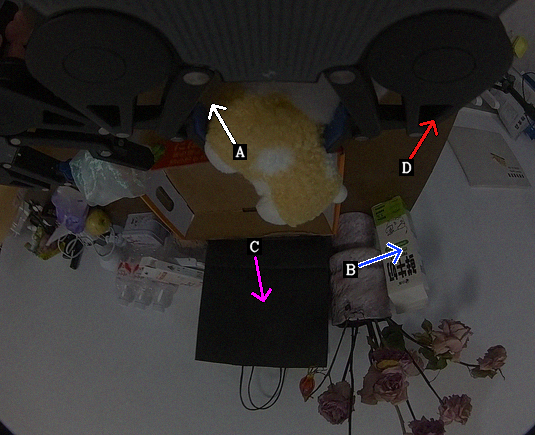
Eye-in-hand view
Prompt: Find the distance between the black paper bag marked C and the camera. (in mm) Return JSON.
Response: {"answer_mm": 463}

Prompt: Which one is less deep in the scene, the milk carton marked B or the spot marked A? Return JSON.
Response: {"answer": "spot marked A"}

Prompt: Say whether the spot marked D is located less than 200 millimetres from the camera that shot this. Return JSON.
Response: {"answer": true}

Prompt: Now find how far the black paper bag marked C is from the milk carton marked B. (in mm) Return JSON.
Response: {"answer_mm": 284}

